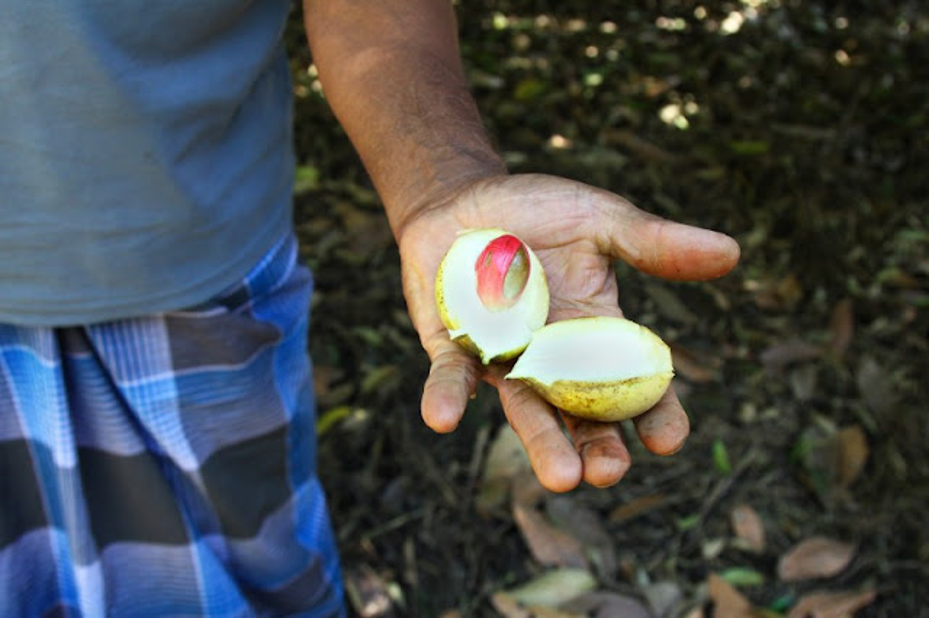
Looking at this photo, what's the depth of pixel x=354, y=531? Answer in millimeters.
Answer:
It's roughly 909 millimeters from the lens.
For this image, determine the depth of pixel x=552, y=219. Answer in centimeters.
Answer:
I'd estimate 65.2 centimeters.
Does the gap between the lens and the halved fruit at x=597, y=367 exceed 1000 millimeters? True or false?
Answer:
False.
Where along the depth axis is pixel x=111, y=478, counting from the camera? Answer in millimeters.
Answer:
Its depth is about 639 millimeters.
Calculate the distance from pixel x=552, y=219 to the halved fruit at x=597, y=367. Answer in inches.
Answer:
About 3.1 inches, straight-line.
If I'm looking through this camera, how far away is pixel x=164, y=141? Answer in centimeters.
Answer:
It's 58.6 centimeters away.
